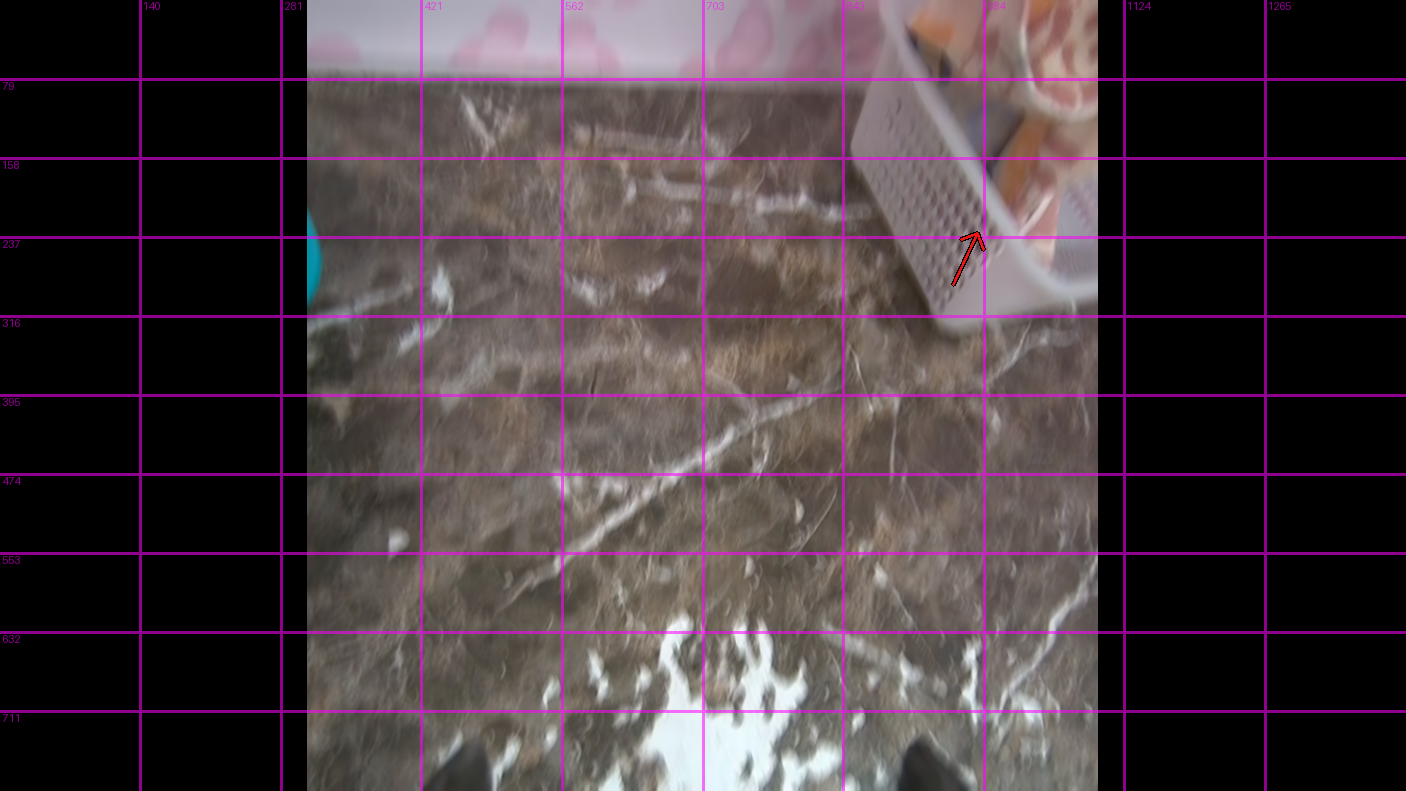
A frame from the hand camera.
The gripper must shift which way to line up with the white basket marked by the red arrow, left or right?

Right

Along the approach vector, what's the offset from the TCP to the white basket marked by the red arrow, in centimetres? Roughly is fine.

35 cm

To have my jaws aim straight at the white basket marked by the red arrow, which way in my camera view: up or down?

Up

